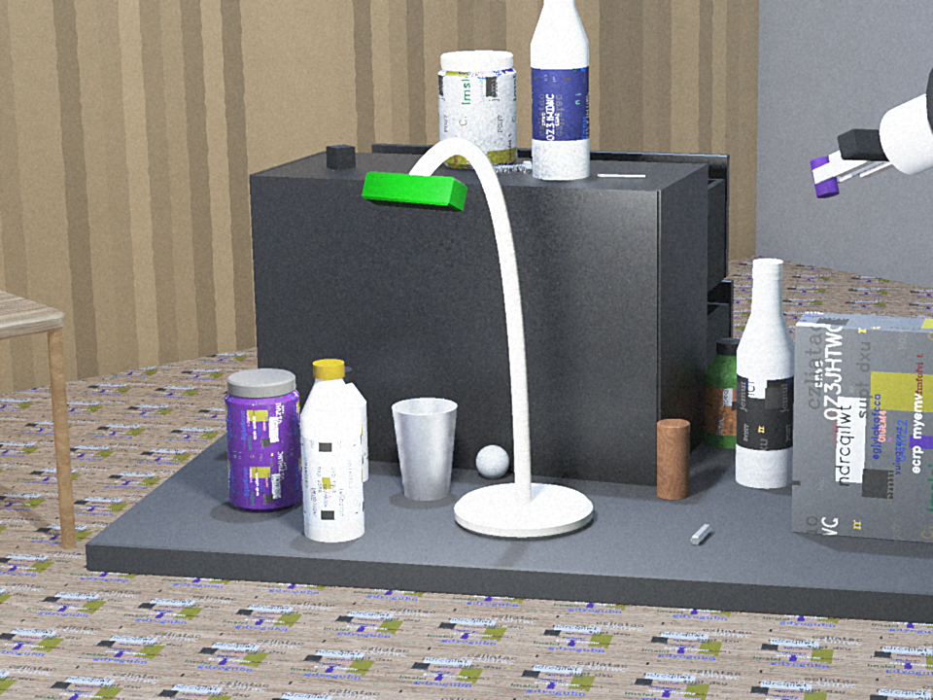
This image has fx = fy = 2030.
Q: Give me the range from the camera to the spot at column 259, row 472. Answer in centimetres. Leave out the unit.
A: 202
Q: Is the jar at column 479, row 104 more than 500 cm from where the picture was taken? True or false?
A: false
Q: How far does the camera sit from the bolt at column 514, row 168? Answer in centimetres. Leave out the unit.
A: 215
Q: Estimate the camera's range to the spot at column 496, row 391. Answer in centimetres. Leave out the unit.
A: 214
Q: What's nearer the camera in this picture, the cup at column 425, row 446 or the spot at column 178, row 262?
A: cup at column 425, row 446
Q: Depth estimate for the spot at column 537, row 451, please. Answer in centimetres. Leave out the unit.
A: 213
